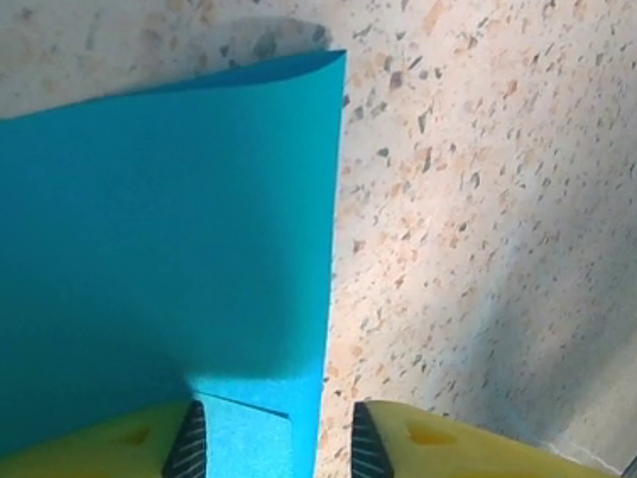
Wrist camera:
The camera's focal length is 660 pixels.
<question>In terms of distance to the camera, which is greater: pixel x=289, y=152 or pixel x=397, y=308?</question>
<answer>Pixel x=397, y=308.</answer>
<question>Which one's further back, pixel x=370, y=200 or pixel x=534, y=54?</question>
<answer>Pixel x=534, y=54.</answer>
<question>I wonder if pixel x=352, y=73 is further away from the camera than pixel x=65, y=75. (yes/no)</question>
<answer>Yes.</answer>
<question>Judging from the image, how far is pixel x=352, y=73 from pixel x=534, y=54, in cm?</question>
<answer>5.8 centimetres.</answer>
